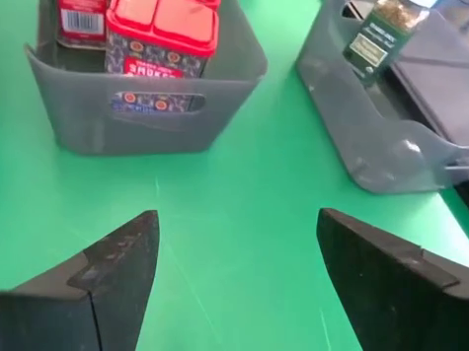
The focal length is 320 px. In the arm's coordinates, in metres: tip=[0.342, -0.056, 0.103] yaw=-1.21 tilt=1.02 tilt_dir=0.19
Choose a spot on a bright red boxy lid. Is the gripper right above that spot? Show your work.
Bright red boxy lid: at (171, 22)
Going straight down, the gripper lands at: (170, 311)
Gap right in the image ≈ -0.029 m
Gap up in the image ≈ 0.147 m
Image right, in the arm's axes = (cos(yaw), sin(yaw)) = (cos(-1.21), sin(-1.21)) = (0.353, -0.936)
Image up, in the arm's axes = (-sin(yaw), cos(yaw)) = (0.936, 0.353)
Move = gap right × image right + gap up × image up = -0.029 × (0.353, -0.936) + 0.147 × (0.936, 0.353) = (0.127, 0.079) m
Target = tip + move = (0.342, -0.056) + (0.127, 0.079) = (0.469, 0.023) m
Length of the move = √(0.127² + 0.079²) = 0.150 m
Lined up (within 0.02 m)? 0.150 ≥ 0.02, so no
